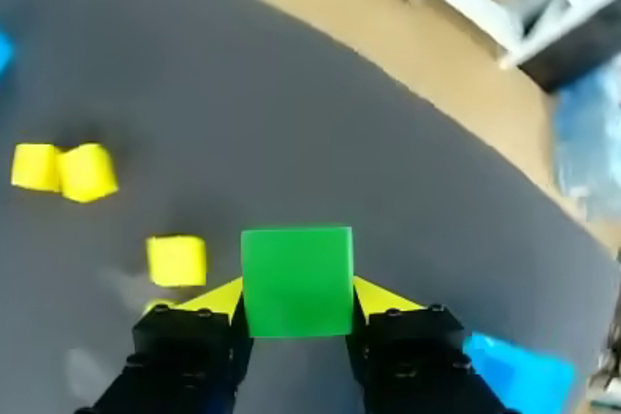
In which direction, rightward or leftward from the camera, would a sideways sweep of the yellow cube at x=179, y=254 bring it into contact with the green cube at x=298, y=270?
Answer: rightward
Suppose you list the objects from nearest to farthest relative to the camera. Is the green cube at x=298, y=270 listed earlier than the yellow cube at x=179, y=254?
Answer: yes
Which of the green cube at x=298, y=270 or the yellow cube at x=179, y=254 could the wrist camera touch with a shorter straight move?
Answer: the green cube
With a horizontal ruler's zero at the left edge of the photo, which has the smaller reading, the green cube at x=298, y=270 or the yellow cube at x=179, y=254?
Answer: the yellow cube
